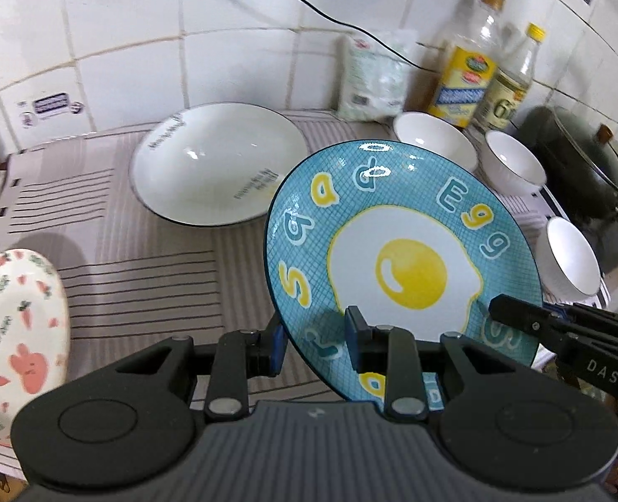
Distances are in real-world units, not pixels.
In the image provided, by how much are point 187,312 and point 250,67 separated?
32.1 cm

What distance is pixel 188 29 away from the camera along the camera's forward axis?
290 mm

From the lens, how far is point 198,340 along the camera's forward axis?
0.833 feet

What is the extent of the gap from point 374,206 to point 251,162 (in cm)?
19.8

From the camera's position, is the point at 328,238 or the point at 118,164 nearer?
the point at 328,238

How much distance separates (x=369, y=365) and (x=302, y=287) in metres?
0.07

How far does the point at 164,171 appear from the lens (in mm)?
317

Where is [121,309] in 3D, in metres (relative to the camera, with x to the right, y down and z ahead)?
(-0.177, 0.056, 0.255)

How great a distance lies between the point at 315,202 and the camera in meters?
0.19

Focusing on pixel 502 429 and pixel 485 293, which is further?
pixel 485 293

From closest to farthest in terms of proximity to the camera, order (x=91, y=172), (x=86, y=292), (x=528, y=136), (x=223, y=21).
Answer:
1. (x=86, y=292)
2. (x=223, y=21)
3. (x=91, y=172)
4. (x=528, y=136)

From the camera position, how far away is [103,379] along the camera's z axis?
61 millimetres

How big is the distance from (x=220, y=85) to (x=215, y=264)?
257 mm

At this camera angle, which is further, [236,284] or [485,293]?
[236,284]

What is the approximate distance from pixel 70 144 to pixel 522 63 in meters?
0.71

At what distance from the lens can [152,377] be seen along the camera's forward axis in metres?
0.07

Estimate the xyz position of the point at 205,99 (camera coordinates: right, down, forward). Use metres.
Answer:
(-0.146, -0.213, 0.388)

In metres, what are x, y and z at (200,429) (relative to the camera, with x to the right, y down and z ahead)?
(-0.022, 0.037, 0.054)

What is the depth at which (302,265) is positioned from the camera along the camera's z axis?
0.17 metres

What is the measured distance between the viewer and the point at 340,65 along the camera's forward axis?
0.40 meters

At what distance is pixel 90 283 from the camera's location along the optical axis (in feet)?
0.85

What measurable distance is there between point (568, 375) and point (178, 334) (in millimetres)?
295

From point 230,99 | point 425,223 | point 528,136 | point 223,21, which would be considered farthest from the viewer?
point 528,136
